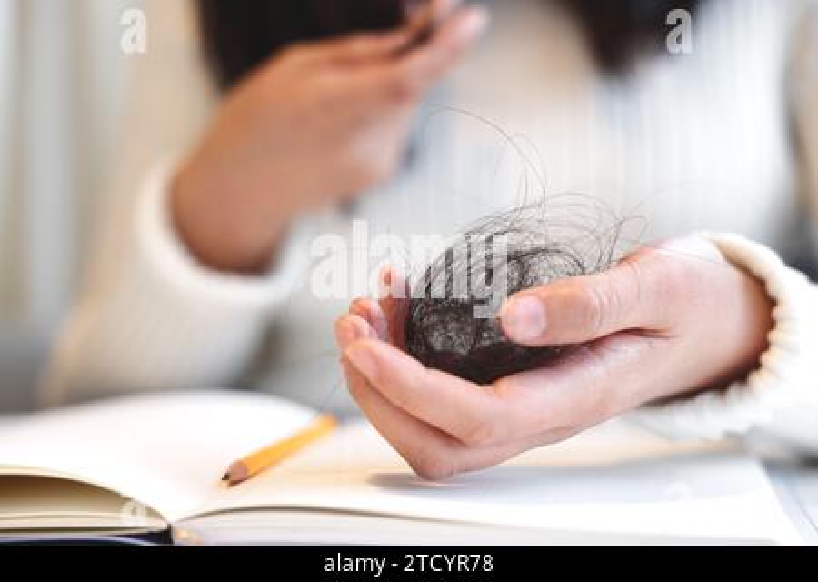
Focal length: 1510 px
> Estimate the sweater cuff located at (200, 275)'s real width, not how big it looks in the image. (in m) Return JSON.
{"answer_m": 0.081}
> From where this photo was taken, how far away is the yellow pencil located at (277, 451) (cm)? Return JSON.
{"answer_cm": 56.2}
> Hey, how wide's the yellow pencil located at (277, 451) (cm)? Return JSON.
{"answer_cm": 0.6}
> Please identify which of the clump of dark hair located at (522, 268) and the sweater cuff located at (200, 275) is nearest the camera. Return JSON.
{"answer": "clump of dark hair"}
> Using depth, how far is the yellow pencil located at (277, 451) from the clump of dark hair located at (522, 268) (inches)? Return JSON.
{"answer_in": 4.8}
